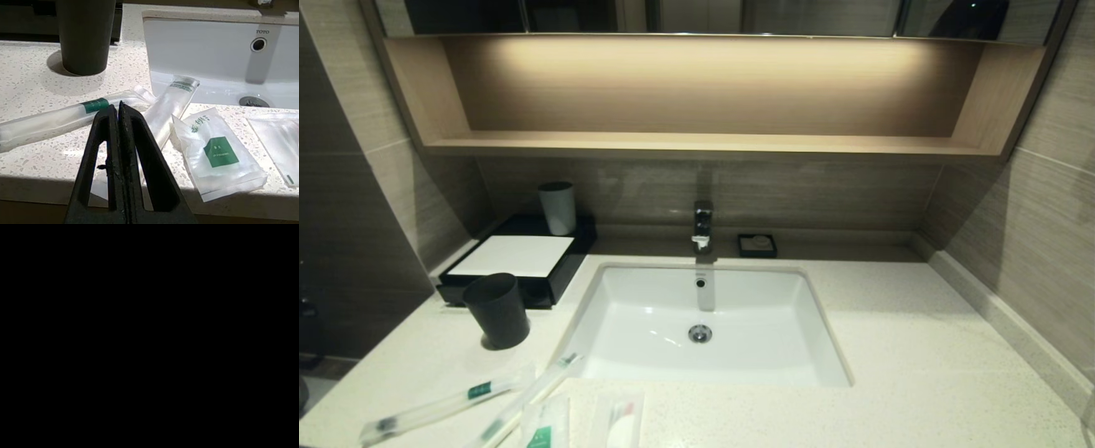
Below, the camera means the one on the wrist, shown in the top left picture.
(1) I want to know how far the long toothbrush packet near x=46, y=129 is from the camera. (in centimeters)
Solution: Looks like 30.8 cm.
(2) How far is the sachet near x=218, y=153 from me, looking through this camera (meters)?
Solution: Around 0.300 m.
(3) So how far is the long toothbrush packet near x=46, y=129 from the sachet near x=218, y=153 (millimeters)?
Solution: It's about 169 mm.
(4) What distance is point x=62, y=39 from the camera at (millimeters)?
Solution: About 379 mm from the camera.
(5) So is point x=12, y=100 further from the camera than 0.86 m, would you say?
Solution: No
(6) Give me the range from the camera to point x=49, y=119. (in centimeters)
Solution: About 31.2 cm from the camera.
